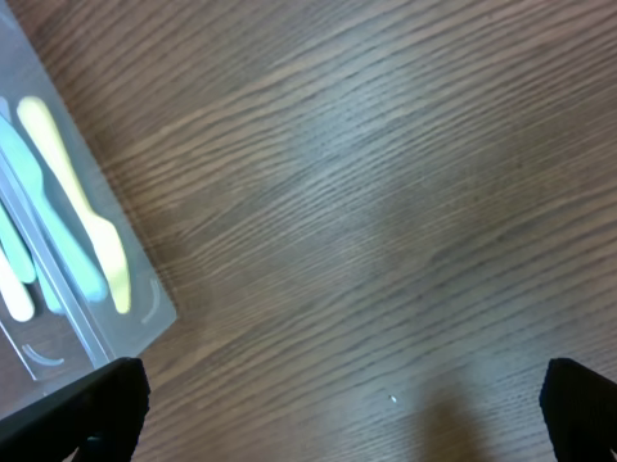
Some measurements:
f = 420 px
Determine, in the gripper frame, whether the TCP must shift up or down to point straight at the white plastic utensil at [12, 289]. down
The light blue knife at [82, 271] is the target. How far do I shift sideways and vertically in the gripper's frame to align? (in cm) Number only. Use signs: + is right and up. (-20.2, -9.4)
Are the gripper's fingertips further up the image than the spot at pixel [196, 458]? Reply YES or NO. YES
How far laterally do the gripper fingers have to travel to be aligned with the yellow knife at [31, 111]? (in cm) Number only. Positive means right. -22.8
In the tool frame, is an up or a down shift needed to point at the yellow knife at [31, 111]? up
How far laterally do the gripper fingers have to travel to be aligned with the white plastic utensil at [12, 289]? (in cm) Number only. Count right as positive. -27.2
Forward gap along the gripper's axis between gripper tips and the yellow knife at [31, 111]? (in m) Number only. 0.240
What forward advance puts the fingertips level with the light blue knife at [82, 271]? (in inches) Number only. 8.2
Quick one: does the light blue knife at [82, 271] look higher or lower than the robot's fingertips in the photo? higher
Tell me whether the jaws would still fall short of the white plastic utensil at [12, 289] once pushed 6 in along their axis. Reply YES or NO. YES
